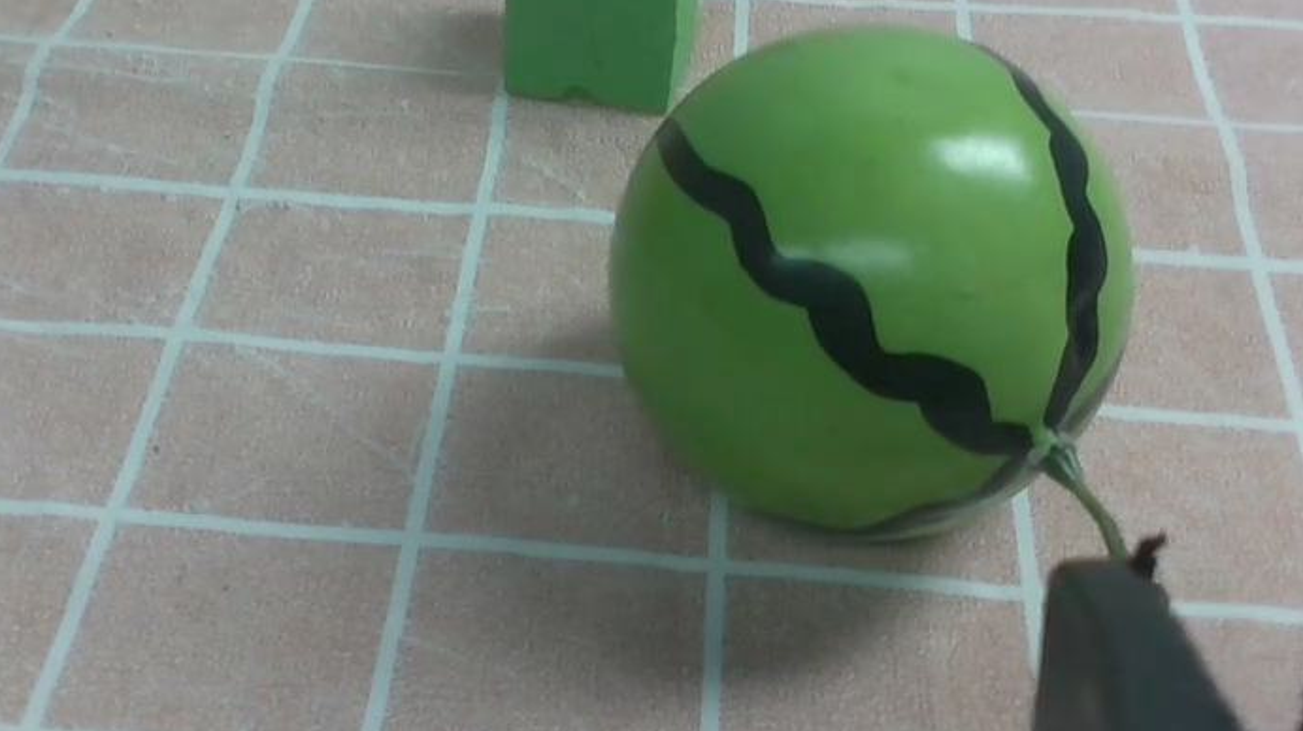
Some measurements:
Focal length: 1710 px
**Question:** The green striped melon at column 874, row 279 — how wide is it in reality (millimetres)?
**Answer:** Roughly 74 millimetres.

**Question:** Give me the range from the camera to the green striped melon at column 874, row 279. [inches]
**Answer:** The green striped melon at column 874, row 279 sits about 8.8 inches away.

